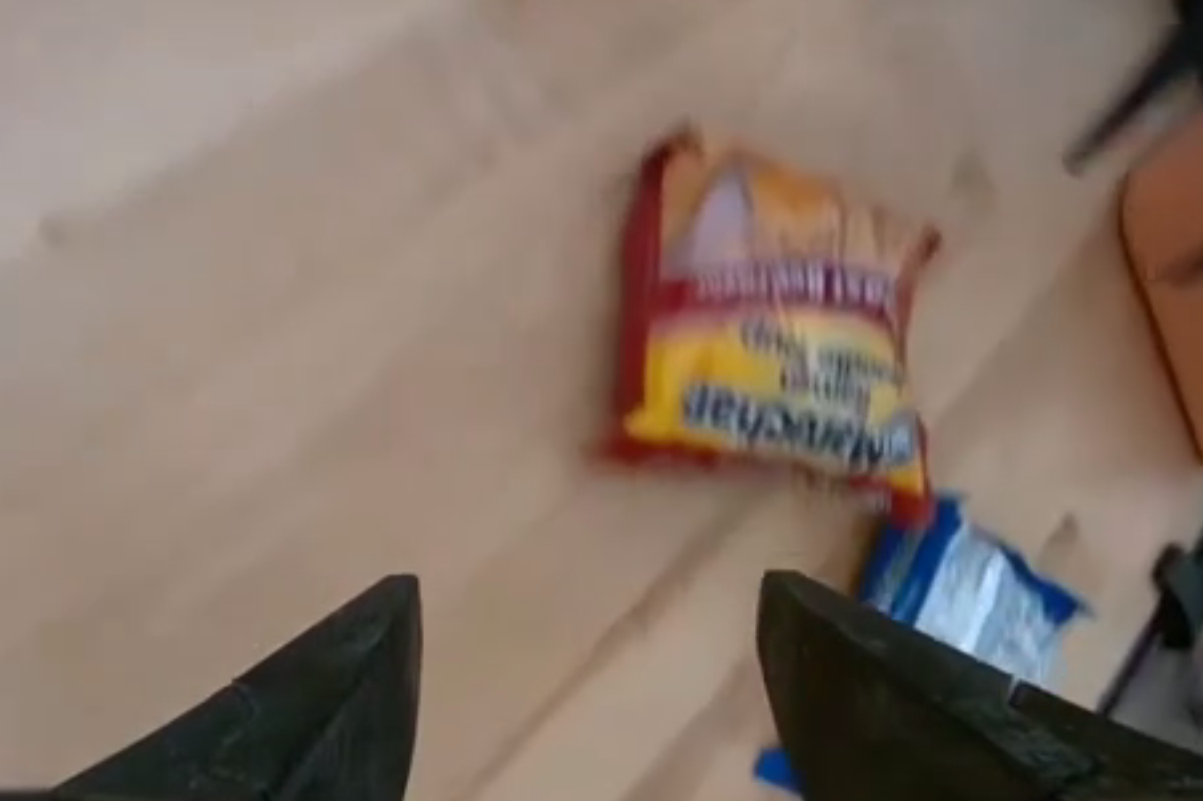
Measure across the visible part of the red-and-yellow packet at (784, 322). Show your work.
Physical span ≈ 9.3 cm
Endpoints: (756, 459), (814, 178)
Span in pixels = sqrt((814 - 756)^2 + (459 - 178)^2) = 287 px
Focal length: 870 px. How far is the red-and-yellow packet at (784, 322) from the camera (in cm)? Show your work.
Distance from the camera = focal length * physical span / span in pixels = 870 * 9.3 / 287 = 28.2 cm
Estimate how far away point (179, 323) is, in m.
0.220
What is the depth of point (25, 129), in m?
0.203
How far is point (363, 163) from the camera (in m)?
0.244
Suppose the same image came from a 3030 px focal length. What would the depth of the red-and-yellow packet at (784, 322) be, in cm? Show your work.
Distance from the camera = focal length * physical span / span in pixels = 3030 * 9.3 / 287 = 98.2 cm
